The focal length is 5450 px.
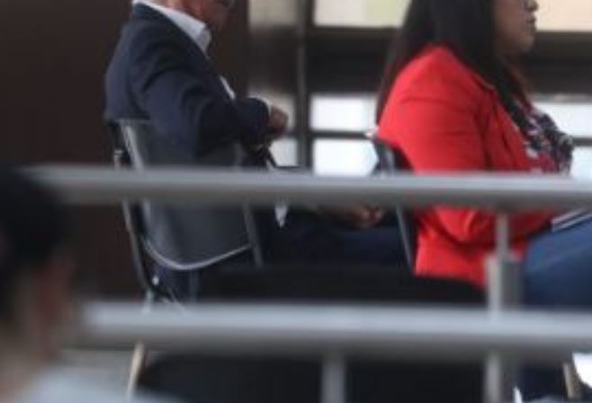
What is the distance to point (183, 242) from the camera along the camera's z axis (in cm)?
1034

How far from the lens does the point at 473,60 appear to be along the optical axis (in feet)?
33.1

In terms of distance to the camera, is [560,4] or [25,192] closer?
[25,192]

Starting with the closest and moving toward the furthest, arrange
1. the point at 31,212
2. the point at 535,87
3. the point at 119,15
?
the point at 31,212
the point at 119,15
the point at 535,87

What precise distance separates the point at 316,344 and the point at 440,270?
4997mm

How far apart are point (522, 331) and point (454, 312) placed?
272mm

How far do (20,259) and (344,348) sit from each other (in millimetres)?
701

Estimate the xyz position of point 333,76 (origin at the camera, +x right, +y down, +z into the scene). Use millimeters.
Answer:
(125, -419, 18158)

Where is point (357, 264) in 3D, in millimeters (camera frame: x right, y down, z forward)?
(122, 123, 10747)

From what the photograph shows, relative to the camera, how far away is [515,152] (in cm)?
1009

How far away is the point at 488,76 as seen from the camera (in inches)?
398

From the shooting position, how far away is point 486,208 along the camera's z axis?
251 inches

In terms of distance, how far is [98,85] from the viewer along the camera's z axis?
15184 mm

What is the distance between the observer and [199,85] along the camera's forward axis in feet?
34.7

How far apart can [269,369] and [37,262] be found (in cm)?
212

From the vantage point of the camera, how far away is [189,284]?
34.1ft

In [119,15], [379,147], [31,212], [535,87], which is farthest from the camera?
[535,87]

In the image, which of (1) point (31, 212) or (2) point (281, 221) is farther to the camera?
(2) point (281, 221)

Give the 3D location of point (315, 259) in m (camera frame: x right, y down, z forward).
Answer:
(0.04, 0.11, 10.62)

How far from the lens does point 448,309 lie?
565cm

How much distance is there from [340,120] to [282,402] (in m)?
12.0

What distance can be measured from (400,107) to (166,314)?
521 centimetres

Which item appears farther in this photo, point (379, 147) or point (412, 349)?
point (379, 147)
